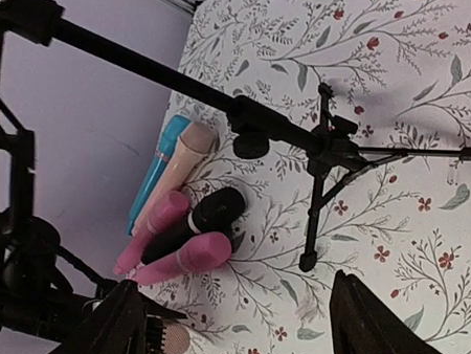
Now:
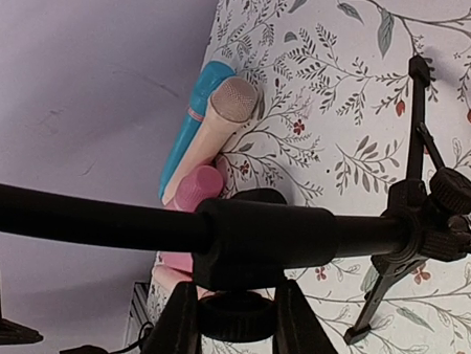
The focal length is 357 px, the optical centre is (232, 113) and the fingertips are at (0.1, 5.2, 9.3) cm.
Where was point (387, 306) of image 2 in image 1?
[324, 238]
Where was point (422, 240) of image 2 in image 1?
[330, 144]
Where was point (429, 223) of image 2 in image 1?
[334, 136]
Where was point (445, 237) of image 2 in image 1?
[339, 141]
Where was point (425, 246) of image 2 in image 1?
[332, 148]
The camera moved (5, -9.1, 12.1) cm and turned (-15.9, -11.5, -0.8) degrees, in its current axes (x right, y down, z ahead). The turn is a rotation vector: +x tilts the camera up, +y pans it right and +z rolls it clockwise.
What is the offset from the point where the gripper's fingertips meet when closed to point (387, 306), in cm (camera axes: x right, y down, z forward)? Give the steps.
Same point in image 1: (324, 238)
Lens distortion: too large to triangulate
Depth ≈ 19.0 cm
Right of the camera ≈ 9.9 cm
Down from the camera ≈ 12.3 cm
Offset = (right, down, depth) − fingertips = (9.9, 12.3, 19.0) − (0.1, 5.2, 9.3) = (9.8, 7.1, 9.7) cm
If I closed now, would that point be between the fingertips? no
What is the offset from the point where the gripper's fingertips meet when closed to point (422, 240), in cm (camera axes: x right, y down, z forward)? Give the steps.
Same point in image 1: (330, 144)
Lens distortion: too large to triangulate
Depth ≈ 11.4 cm
Right of the camera ≈ 7.0 cm
Down from the camera ≈ 4.7 cm
Offset = (right, down, depth) − fingertips = (7.0, 4.7, 11.4) − (0.1, 5.2, 9.3) = (6.9, -0.5, 2.1) cm
If I closed now, would that point be between the fingertips? no
